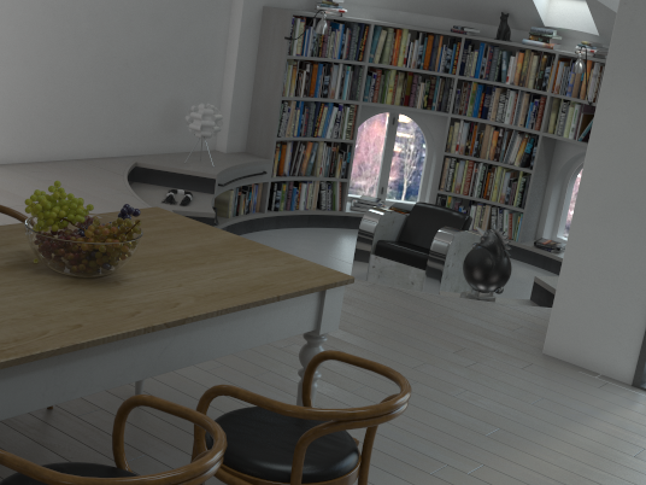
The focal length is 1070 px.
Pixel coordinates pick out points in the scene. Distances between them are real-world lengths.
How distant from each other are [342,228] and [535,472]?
261 inches

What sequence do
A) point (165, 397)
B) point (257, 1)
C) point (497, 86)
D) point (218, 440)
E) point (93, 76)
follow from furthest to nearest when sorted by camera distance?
point (497, 86)
point (257, 1)
point (93, 76)
point (165, 397)
point (218, 440)

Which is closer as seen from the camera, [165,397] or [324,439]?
[324,439]

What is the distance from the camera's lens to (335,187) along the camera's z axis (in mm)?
10696

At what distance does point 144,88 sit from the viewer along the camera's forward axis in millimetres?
9244

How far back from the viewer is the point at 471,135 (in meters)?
10.7

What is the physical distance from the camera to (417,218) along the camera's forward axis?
906 cm

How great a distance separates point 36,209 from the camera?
10.7 ft

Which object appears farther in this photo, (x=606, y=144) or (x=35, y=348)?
(x=606, y=144)

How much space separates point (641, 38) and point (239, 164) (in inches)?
196

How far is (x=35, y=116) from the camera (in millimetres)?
8426

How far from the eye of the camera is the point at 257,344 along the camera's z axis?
11.5 ft

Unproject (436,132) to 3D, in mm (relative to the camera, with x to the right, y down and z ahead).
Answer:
(1170, -1128, 11022)

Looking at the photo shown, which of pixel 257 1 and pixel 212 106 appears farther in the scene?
pixel 257 1

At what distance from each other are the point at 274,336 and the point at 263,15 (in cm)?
684

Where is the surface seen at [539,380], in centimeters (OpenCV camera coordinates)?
(109, 70, 536)

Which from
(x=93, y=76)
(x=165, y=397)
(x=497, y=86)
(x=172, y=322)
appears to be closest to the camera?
(x=172, y=322)

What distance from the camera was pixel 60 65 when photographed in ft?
27.9

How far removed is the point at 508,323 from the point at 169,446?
2729 millimetres

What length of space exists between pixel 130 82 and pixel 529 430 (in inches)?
217

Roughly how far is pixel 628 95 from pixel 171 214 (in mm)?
2449

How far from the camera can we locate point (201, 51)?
31.7 feet

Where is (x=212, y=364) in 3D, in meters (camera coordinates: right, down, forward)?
(-0.51, 0.57, 4.94)
